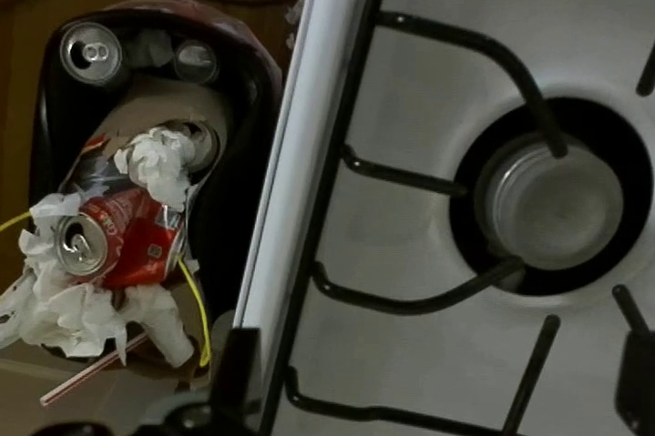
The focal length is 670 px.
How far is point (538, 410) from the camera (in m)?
0.374
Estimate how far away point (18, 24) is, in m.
1.129
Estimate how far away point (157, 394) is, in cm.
93.7
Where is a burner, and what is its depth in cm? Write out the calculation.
Position in the image: (555, 211)
Edge pixels: (451, 219), (651, 175)
Apparent size = √((651 − 451)² + (219 − 175)²) = 205 px
True size ≈ 9.8 cm
Distance = focal length × true size ÷ apparent size = 670 × 9.8 ÷ 205 = 32.0 cm
